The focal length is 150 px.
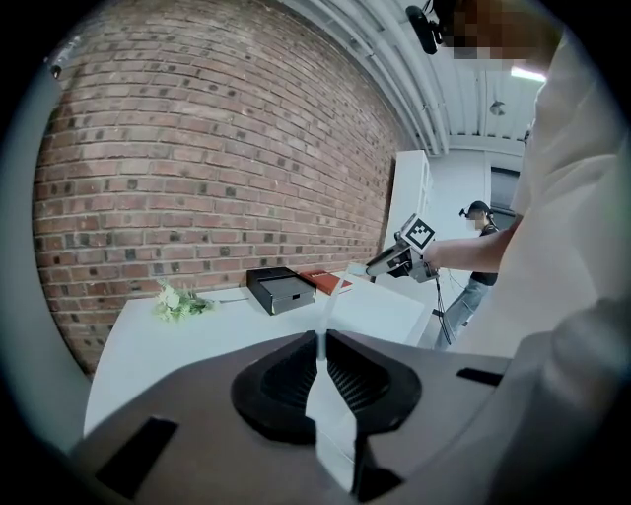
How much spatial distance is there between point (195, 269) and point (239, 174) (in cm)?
41.1

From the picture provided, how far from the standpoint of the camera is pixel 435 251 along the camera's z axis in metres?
0.296

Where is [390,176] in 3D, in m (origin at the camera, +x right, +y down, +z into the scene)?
(0.747, -0.799, 1.321)

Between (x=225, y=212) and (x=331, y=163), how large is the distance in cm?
64.8

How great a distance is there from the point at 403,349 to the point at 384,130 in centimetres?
168.5

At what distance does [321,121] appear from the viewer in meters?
0.670

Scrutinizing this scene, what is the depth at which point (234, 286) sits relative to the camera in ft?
1.982

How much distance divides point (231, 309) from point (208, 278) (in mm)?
182

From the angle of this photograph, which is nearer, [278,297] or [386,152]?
[278,297]

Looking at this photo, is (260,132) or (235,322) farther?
(260,132)

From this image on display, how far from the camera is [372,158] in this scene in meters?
1.049

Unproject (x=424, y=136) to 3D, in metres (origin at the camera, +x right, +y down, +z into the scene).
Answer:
(1.488, -1.643, 1.474)

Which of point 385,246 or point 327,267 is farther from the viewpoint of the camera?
point 385,246

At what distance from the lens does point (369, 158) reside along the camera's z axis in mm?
1025

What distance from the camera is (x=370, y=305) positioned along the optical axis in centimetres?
64.1

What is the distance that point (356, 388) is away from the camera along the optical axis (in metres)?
0.070

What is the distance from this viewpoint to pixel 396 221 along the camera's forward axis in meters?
1.271
